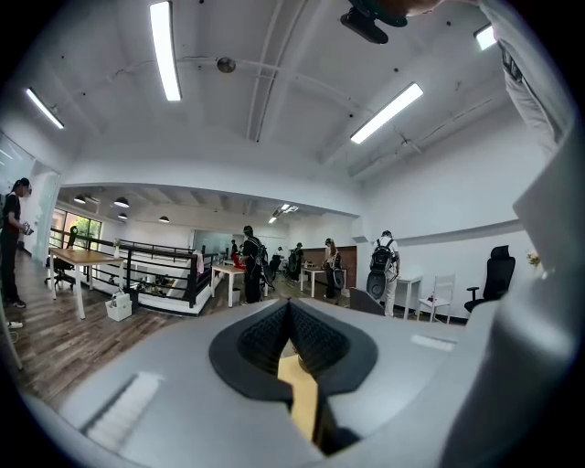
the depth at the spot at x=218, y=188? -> around 2.08 m
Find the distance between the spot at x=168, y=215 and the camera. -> around 3.99 m
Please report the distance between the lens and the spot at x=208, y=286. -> around 2.95 m
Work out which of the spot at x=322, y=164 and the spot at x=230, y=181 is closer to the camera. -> the spot at x=230, y=181
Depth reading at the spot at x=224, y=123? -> around 2.12 m
